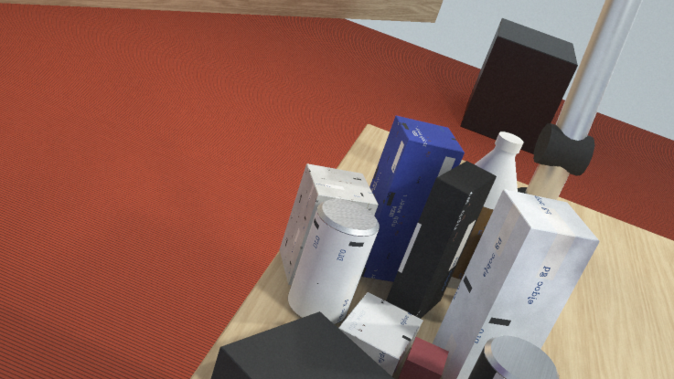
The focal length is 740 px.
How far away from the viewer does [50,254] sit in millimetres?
1952

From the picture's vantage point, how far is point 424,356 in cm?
71.7

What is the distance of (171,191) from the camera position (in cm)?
242.4

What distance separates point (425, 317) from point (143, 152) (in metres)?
1.935

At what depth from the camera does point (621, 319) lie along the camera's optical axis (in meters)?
0.985

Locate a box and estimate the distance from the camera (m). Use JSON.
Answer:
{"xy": [406, 188], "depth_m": 0.832}

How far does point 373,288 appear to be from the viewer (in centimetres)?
87.0

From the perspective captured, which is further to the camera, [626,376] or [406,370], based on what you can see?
[626,376]

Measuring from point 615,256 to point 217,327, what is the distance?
1.077 meters

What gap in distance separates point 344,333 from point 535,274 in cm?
18.8

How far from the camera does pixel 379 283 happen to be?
883 millimetres

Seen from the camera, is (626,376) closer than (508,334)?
No

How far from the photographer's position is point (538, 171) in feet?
3.764

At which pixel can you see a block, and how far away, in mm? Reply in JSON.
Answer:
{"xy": [422, 369], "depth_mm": 703}

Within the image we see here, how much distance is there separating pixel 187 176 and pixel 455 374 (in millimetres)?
1930

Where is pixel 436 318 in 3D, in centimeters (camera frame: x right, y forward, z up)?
(11.6, 85.4, -15.0)

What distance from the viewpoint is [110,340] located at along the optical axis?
5.704 feet

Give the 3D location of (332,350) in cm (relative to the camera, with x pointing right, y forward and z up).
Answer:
(-0.4, 68.1, -14.9)
